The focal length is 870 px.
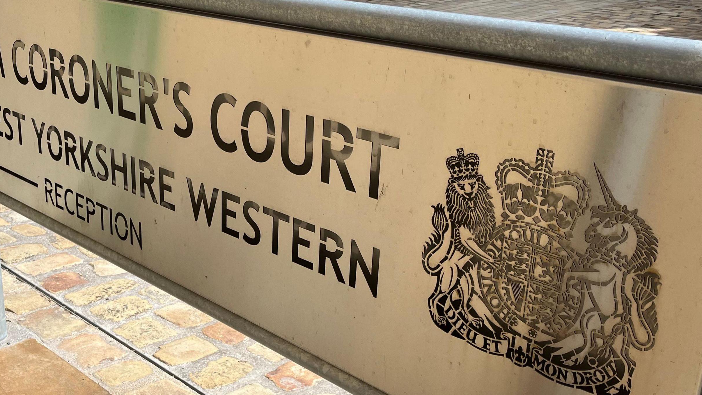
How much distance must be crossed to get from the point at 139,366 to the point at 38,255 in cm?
119

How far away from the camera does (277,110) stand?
166 cm

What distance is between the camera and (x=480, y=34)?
1320mm

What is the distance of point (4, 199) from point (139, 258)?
74 centimetres

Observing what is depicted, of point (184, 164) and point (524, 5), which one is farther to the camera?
point (524, 5)

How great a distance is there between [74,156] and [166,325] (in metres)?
1.15

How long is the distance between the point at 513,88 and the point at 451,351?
1.51 feet

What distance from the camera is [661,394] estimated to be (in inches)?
48.1

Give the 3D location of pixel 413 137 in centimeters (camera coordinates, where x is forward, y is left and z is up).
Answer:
(143, -10, 10)

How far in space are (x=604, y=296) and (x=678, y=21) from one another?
10919 mm

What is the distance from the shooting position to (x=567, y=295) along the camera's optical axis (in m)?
1.29

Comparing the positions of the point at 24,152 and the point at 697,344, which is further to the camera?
the point at 24,152

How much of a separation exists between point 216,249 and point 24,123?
0.90 m

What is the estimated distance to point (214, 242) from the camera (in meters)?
1.92

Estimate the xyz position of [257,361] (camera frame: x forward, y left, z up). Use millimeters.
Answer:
(3049, 329, -575)

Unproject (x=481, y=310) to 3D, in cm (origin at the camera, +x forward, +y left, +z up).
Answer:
(141, -21, -18)

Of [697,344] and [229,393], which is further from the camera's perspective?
[229,393]

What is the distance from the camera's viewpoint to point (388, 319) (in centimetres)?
157

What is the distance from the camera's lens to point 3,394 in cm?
271

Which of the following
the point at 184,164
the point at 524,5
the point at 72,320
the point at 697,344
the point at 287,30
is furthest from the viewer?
the point at 524,5

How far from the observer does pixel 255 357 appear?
3072mm

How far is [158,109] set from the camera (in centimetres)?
195

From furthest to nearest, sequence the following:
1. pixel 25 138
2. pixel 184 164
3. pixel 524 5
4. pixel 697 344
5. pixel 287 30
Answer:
1. pixel 524 5
2. pixel 25 138
3. pixel 184 164
4. pixel 287 30
5. pixel 697 344
